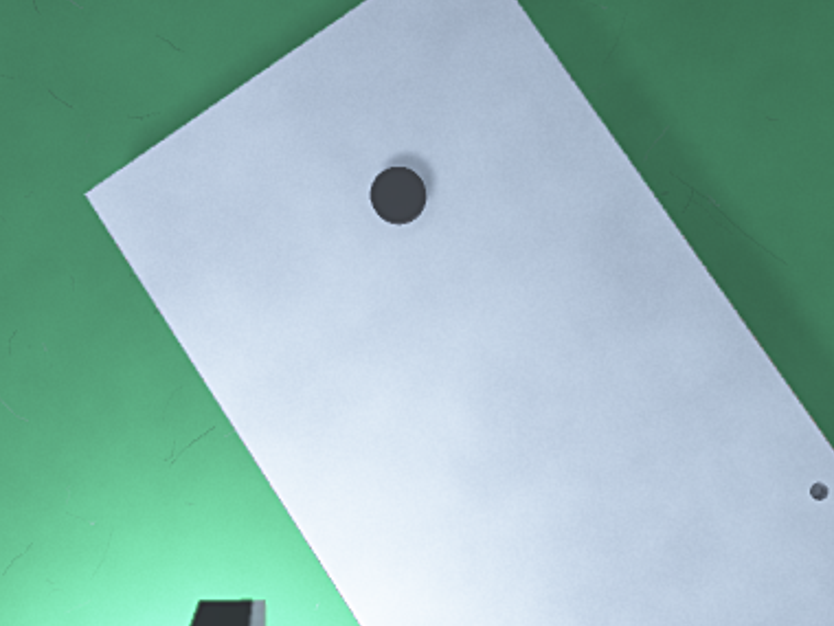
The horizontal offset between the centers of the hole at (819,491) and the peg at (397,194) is 13 cm.
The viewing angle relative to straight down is 2 deg.
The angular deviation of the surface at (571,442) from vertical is 90 deg.
